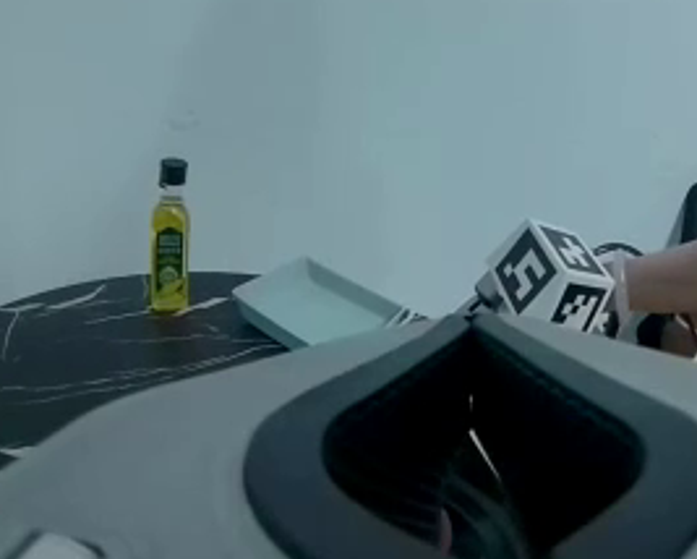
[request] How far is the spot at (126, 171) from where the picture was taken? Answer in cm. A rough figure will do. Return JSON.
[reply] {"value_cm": 81}
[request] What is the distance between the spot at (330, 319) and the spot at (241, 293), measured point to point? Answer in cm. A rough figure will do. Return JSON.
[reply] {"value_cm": 13}
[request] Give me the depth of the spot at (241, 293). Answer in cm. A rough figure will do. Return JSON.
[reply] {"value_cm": 60}
